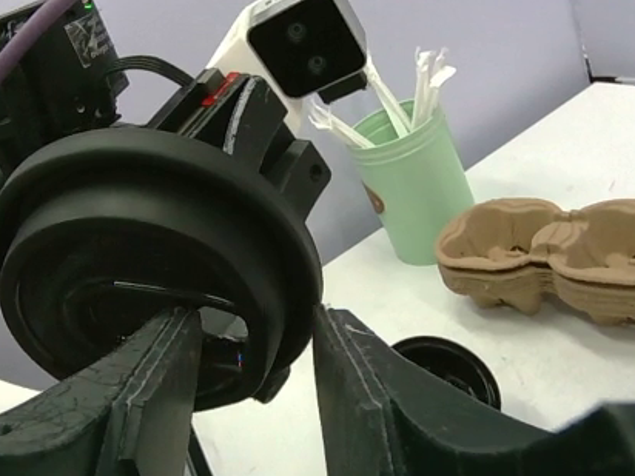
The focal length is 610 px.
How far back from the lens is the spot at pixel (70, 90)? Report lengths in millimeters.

263 millimeters.

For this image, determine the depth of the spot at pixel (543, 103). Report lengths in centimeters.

It's 89.4 centimeters away.

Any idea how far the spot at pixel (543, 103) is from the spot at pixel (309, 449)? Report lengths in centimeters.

Best guess: 61.5 centimeters.

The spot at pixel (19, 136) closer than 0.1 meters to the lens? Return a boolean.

False

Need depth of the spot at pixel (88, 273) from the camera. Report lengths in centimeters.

About 14.1 centimeters from the camera.

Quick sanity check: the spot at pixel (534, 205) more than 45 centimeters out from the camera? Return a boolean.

True

